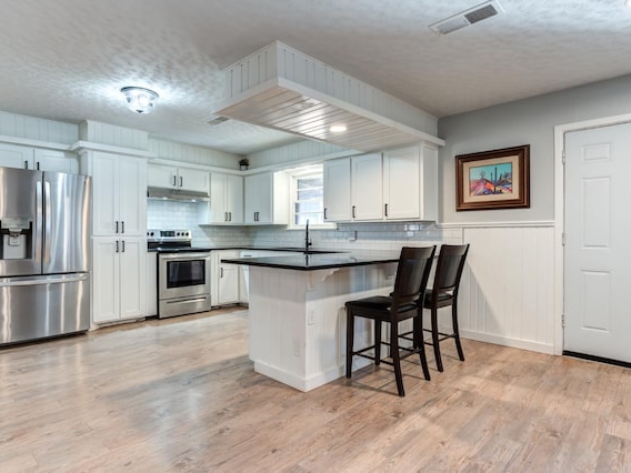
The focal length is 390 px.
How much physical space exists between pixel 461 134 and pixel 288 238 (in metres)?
2.96

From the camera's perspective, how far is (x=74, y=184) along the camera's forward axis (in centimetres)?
423

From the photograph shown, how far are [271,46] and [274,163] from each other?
337 cm

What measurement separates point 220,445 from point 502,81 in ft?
11.4

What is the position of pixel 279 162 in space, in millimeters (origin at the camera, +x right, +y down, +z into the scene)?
(-555, -1138, 5952)

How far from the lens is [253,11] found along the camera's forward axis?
7.56ft

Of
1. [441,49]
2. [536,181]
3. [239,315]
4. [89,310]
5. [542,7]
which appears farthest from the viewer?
[239,315]

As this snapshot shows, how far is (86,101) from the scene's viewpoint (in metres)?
3.89

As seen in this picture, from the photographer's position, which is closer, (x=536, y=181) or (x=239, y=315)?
(x=536, y=181)

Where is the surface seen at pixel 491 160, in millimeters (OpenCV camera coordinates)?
(1792, -774, 3938)

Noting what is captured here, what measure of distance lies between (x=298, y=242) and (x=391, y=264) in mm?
2622

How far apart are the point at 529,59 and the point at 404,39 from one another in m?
1.06

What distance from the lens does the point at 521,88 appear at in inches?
137

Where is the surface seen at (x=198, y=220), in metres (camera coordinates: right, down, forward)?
(-1.85, -0.25, 6.11)

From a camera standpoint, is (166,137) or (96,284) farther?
(166,137)

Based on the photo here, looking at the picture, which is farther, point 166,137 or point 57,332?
point 166,137

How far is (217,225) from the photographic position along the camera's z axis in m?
6.33

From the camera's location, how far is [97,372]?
3.11m

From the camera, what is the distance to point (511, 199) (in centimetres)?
381

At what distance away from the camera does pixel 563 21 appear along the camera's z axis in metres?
2.44

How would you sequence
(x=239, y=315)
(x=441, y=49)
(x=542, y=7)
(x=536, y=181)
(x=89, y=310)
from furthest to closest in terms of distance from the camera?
(x=239, y=315) → (x=89, y=310) → (x=536, y=181) → (x=441, y=49) → (x=542, y=7)

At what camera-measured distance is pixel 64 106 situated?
4.04 meters

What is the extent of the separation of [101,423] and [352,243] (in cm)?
350
